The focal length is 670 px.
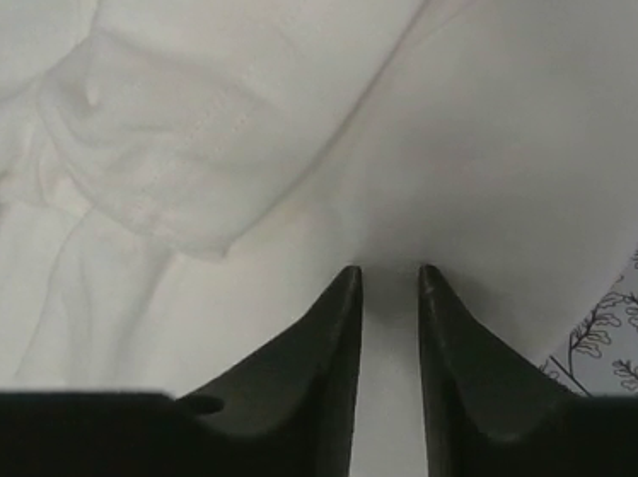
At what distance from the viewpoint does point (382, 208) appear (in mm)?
147

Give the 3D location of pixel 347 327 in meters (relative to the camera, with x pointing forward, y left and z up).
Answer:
(0.112, -0.005, -0.015)

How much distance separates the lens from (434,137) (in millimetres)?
137

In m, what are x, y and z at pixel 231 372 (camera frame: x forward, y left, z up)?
(0.091, 0.011, -0.017)

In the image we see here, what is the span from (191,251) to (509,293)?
0.244 ft

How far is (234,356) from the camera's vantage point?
0.174m

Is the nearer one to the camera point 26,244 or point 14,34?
point 14,34

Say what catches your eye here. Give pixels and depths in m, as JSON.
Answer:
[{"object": "cloth", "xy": [360, 0], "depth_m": 0.131}]

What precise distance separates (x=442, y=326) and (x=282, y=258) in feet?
0.208

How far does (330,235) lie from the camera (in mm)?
155

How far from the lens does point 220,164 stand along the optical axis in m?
0.151

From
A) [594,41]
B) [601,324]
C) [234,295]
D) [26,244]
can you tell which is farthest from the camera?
[26,244]

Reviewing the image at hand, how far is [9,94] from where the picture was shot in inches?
6.89

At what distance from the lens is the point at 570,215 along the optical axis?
0.440ft

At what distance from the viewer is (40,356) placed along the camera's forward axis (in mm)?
200

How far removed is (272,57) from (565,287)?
80 mm

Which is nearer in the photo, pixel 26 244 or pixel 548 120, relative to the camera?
pixel 548 120
